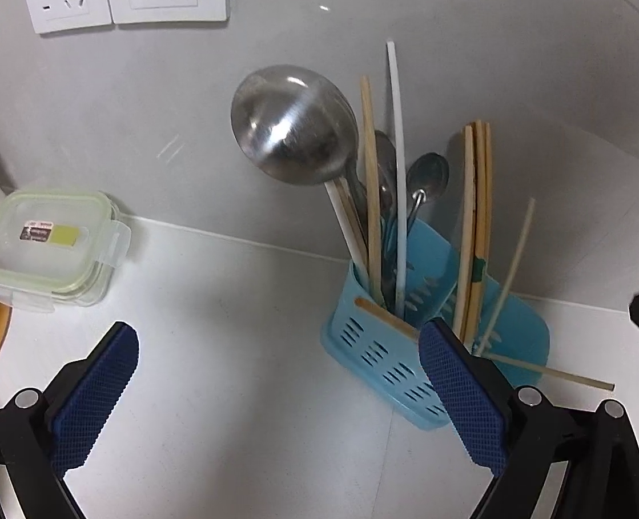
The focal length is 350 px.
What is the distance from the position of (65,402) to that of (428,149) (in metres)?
0.26

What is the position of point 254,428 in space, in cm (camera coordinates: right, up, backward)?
(-5.3, -15.0, -28.1)

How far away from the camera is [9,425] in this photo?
0.05 metres

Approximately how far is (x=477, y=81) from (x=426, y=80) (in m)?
0.04

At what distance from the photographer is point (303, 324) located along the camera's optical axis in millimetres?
341

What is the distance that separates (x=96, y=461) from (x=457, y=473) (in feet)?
1.10

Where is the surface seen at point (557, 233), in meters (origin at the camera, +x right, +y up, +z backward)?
(0.238, 0.020, -0.291)

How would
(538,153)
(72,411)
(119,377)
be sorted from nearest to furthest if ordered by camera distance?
(72,411)
(119,377)
(538,153)

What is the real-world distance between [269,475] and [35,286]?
0.27 metres

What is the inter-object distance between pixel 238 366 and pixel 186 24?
283 mm

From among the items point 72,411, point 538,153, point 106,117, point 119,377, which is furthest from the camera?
point 106,117

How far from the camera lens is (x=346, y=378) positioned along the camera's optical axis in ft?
1.04

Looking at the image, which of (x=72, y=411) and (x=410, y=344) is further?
(x=410, y=344)

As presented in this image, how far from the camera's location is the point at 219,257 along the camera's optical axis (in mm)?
366

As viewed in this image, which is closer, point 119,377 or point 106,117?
point 119,377

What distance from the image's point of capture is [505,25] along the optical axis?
0.15 m

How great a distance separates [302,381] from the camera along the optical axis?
311mm

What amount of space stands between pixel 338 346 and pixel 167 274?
0.19m

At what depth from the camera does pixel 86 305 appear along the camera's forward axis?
304 mm

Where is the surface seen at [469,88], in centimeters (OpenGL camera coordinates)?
(10.1, 10.7, -19.5)

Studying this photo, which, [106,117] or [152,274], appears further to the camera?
[152,274]

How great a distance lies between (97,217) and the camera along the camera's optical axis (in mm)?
302

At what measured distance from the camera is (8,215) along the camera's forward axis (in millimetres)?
276
